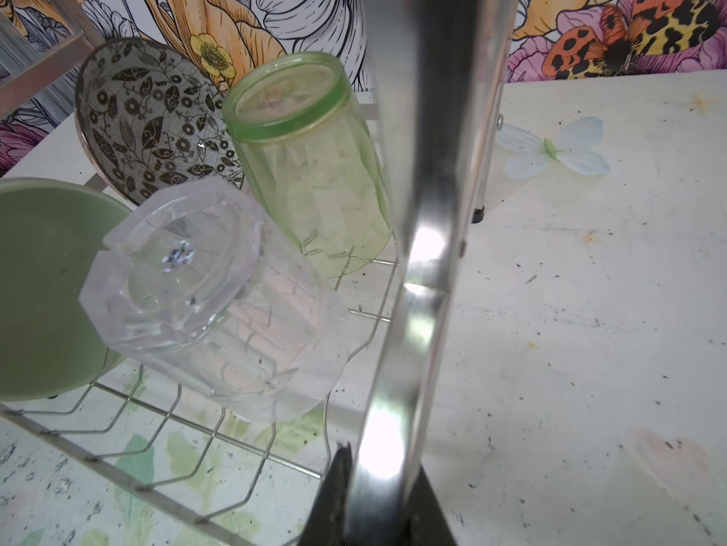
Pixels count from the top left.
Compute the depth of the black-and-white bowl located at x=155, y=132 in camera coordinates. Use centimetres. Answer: 24.9 centimetres
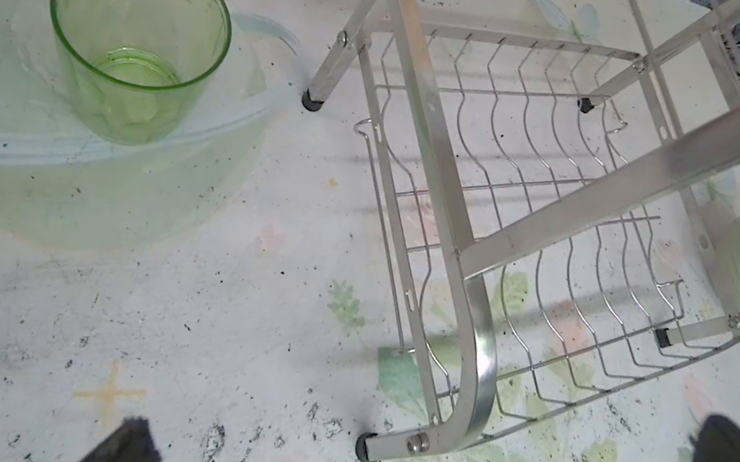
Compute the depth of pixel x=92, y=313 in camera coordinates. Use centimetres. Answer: 32.4 centimetres
